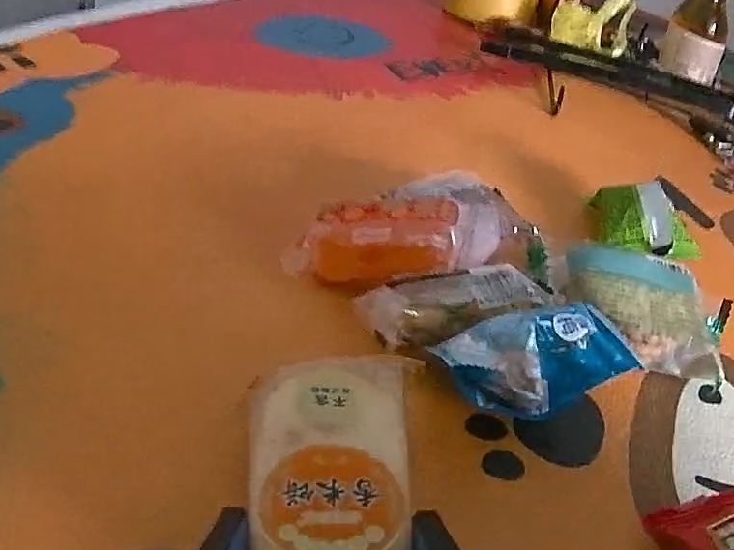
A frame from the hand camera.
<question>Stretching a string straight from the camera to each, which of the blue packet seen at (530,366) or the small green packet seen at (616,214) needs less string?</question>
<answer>The blue packet.</answer>
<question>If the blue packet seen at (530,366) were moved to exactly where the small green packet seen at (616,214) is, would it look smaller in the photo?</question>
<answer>Yes.</answer>
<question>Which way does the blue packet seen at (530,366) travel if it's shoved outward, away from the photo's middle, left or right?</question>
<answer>Right.</answer>
